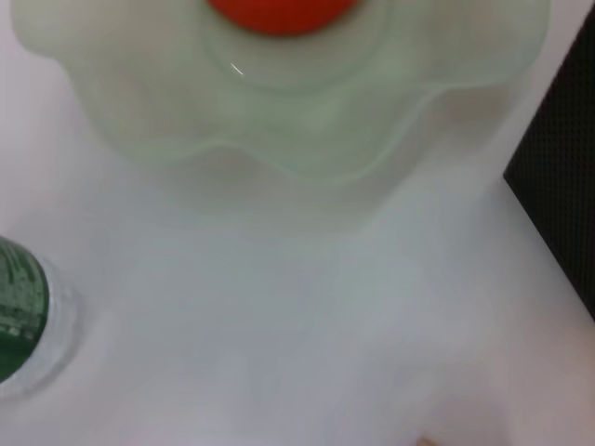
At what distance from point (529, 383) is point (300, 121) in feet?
0.46

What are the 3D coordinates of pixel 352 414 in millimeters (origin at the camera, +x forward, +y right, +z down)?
(208, 18, 70)

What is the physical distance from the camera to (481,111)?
24.2cm

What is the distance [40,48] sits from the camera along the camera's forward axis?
0.711 feet

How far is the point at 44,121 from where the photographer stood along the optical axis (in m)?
0.27

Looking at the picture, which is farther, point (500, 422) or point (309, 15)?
point (309, 15)

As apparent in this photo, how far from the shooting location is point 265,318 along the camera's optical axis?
0.22 metres

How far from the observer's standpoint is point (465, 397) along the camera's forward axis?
0.21m

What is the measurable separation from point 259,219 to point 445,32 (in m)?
0.12

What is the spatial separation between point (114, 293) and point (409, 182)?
0.428 feet

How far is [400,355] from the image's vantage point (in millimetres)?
213

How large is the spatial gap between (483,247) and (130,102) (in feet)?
0.54

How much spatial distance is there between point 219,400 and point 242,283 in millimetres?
46

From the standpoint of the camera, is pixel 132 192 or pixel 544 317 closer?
pixel 544 317

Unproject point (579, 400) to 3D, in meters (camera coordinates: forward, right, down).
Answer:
(0.201, 0.098, 0.063)

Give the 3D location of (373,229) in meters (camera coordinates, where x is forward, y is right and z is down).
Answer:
(0.231, 0.028, 0.002)

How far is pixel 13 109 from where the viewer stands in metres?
0.27

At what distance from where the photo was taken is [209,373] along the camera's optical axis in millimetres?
218

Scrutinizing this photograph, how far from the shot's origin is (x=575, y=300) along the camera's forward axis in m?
0.21

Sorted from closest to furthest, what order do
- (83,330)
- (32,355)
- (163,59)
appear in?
(32,355) → (83,330) → (163,59)

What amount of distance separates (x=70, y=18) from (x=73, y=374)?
14.4 centimetres

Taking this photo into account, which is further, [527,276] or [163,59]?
[163,59]

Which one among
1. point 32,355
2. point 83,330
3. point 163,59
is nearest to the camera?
point 32,355
